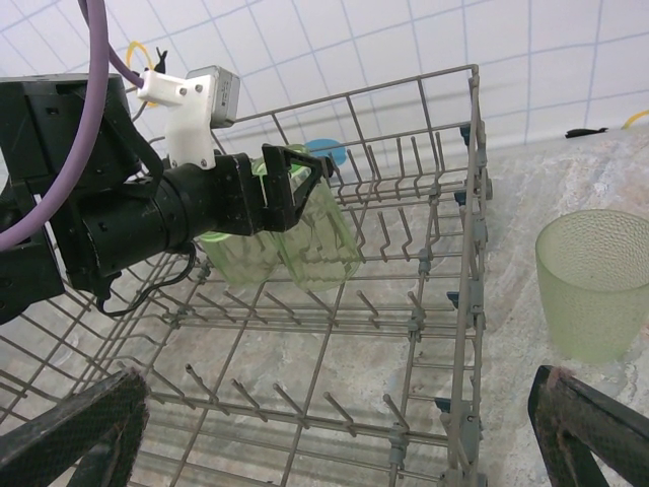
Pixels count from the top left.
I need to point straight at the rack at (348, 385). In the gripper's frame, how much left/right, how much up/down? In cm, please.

1.5 cm right and 22.6 cm down.

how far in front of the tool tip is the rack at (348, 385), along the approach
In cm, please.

Around 22.4 cm.

